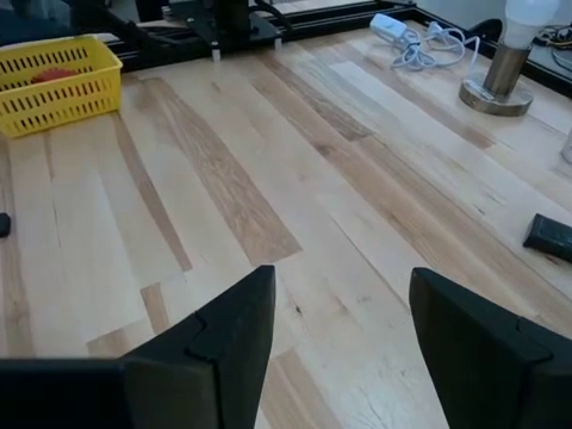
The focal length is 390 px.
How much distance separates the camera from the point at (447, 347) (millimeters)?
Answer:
81 millimeters
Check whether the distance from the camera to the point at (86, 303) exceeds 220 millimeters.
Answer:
yes
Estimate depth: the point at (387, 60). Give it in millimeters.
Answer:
613 millimeters
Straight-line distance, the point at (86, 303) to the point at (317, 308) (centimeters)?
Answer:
17.3 centimeters
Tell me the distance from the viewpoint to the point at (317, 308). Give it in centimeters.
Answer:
29.3 centimeters
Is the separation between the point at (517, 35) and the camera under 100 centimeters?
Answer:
yes
